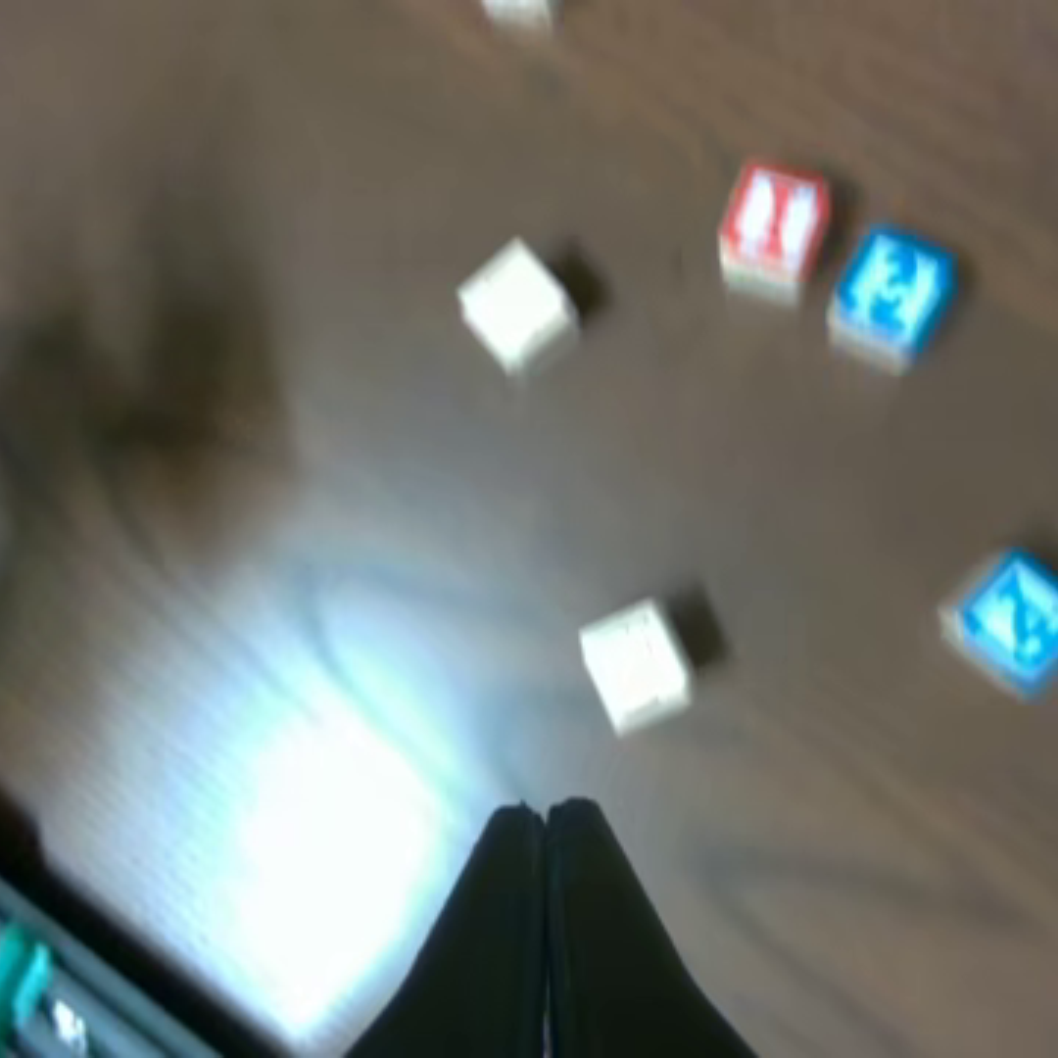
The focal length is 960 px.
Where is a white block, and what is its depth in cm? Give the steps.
Pixel: (630, 648)
Edge pixels: (615, 616), (660, 715)
Apparent size = √((660 − 615)² + (715 − 616)²) = 109 px
Physical size ≈ 3.7 cm
Depth = focal length × physical size ÷ apparent size = 960 × 3.7 ÷ 109 = 32.6 cm
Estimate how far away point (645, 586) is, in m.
0.357
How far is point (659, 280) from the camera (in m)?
0.363
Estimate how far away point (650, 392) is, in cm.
36.1
